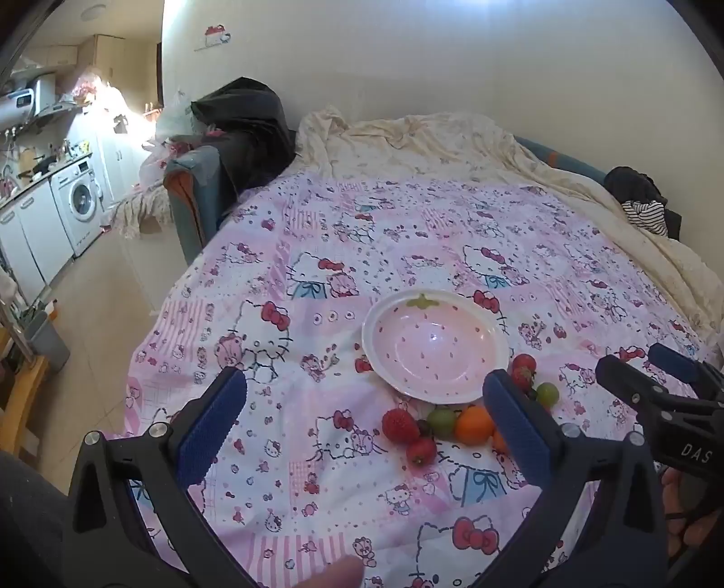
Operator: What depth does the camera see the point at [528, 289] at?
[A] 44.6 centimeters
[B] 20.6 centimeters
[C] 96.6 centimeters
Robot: A
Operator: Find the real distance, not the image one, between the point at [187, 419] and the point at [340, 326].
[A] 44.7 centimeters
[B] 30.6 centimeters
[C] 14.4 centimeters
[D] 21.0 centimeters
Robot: B
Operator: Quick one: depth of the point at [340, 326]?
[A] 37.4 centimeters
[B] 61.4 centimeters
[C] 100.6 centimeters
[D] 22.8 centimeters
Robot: A
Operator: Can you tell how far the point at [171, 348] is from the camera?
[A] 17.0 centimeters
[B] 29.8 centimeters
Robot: B
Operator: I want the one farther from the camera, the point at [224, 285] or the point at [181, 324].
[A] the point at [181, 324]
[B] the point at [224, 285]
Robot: B
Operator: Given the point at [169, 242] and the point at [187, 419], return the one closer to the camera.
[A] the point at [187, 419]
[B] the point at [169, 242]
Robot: A
